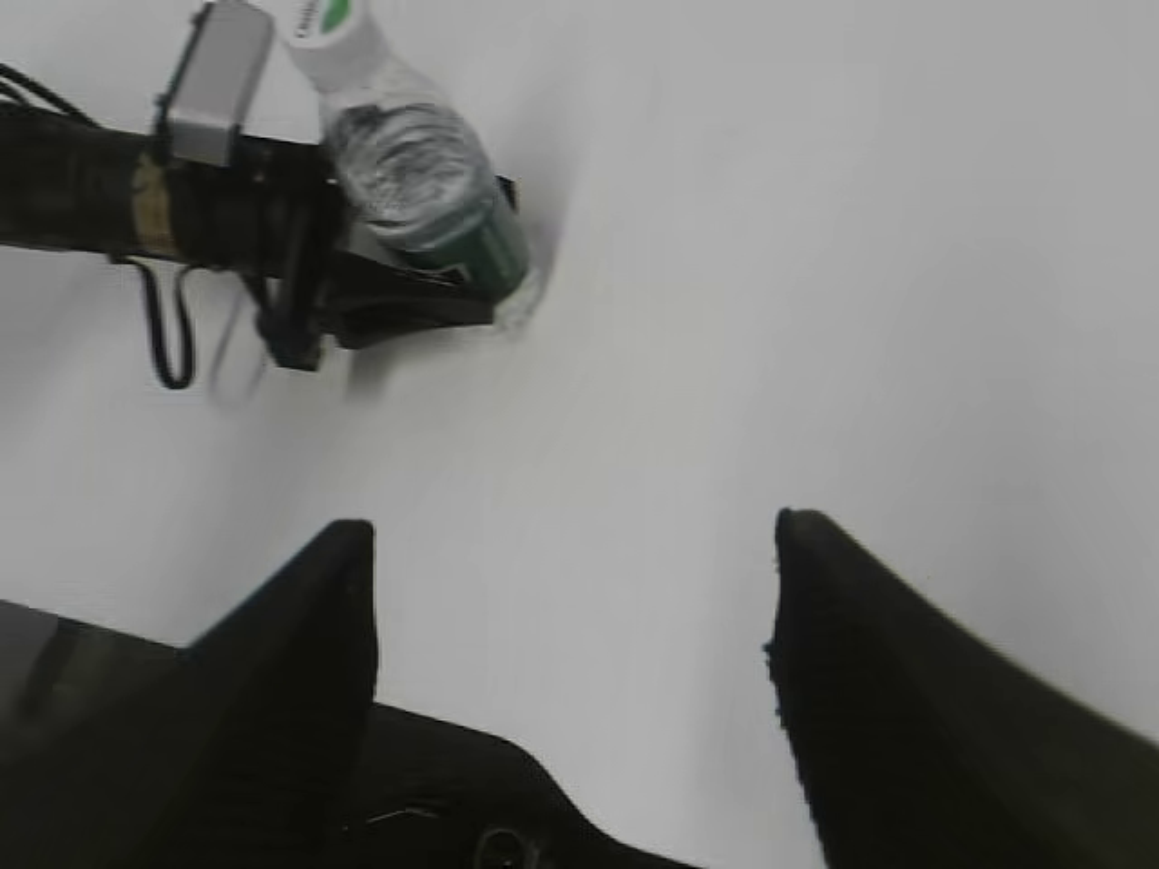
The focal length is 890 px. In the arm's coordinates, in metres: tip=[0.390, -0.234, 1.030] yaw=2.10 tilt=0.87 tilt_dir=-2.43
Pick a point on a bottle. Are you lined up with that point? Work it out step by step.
Bottle: at (426, 181)
Where the gripper would land if lowered straight down: (702, 726)
Gap right in the image: about -0.085 m
Gap up in the image: about 0.195 m
Image right, in the arm's axes = (cos(yaw), sin(yaw)) = (cos(2.10), sin(2.10)) = (-0.505, 0.863)
Image up, in the arm's axes = (-sin(yaw), cos(yaw)) = (-0.863, -0.505)
Move = gap right * image right + gap up * image up = -0.085 * (-0.505, 0.863) + 0.195 * (-0.863, -0.505) = (-0.125, -0.172) m
Goal = tip + move = (0.390, -0.234) + (-0.125, -0.172) = (0.265, -0.406) m
Length of the move = sqrt((-0.125)^2 + (-0.172)^2) = 0.213 m
Lined up (within 0.02 m)? 0.213 >= 0.02, so no
